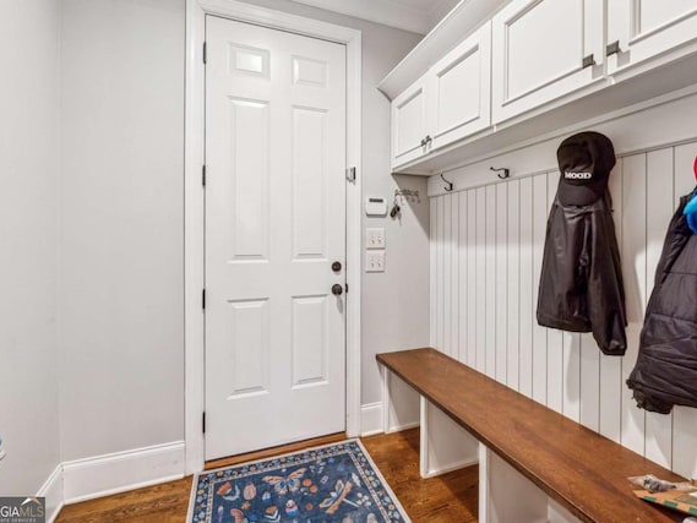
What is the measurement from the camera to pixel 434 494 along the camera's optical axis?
1.67m

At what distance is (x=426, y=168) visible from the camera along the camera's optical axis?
2.18 m

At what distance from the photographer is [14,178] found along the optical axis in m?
1.33

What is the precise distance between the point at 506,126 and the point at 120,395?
221 centimetres

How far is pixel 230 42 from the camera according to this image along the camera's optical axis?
1939 mm

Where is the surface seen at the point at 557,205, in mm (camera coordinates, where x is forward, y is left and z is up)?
(1289, -797, 214)

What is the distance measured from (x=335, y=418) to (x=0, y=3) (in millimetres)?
2409

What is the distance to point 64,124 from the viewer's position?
1687 millimetres

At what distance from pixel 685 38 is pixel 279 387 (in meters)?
2.19

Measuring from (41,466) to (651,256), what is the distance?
8.34ft

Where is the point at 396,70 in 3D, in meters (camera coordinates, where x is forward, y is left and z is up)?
(2.00, -0.28, 1.11)

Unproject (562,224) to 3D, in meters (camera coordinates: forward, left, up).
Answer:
(1.26, -0.80, 0.14)

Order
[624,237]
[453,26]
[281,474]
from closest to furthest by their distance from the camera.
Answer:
[624,237] → [453,26] → [281,474]

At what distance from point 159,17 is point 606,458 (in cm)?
276

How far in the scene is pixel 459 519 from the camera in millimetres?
1504

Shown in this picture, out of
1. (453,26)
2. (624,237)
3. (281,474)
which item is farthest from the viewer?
(281,474)

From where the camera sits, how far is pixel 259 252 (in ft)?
6.65

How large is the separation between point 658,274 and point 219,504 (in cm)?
199

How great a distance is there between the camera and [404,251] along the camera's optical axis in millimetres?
2333

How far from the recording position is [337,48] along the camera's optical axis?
215 centimetres

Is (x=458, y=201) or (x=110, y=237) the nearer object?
(x=110, y=237)

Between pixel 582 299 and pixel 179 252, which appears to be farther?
pixel 179 252

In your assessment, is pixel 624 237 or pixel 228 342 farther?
pixel 228 342
